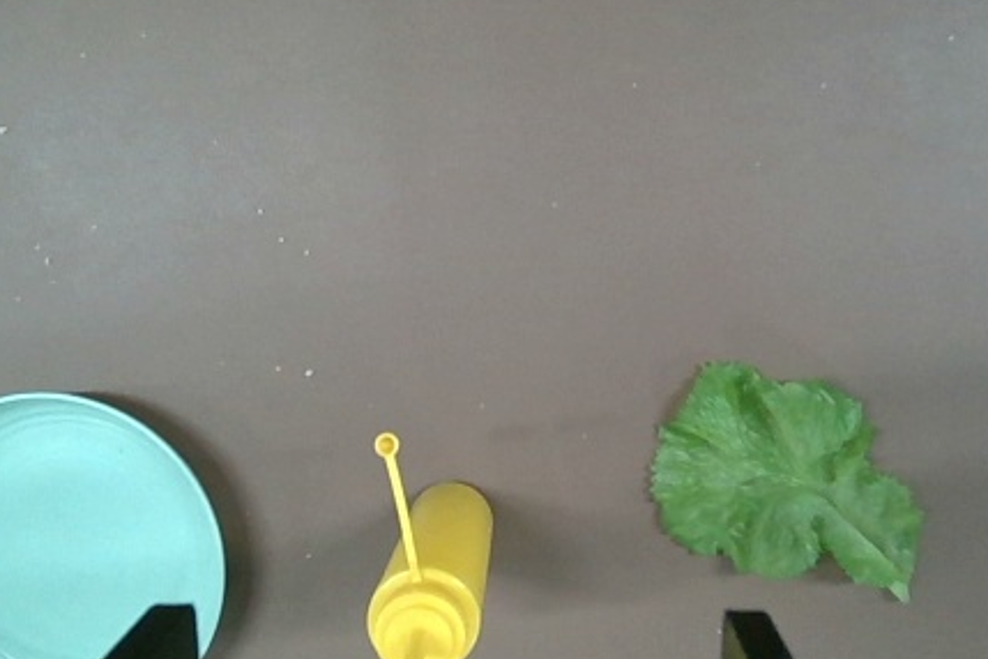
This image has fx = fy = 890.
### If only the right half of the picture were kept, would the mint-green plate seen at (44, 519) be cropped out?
yes

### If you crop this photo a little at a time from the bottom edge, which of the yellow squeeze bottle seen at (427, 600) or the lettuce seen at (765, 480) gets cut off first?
the yellow squeeze bottle

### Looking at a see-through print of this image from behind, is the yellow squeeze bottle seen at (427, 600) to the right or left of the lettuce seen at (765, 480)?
right

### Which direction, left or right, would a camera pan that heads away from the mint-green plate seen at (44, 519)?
right

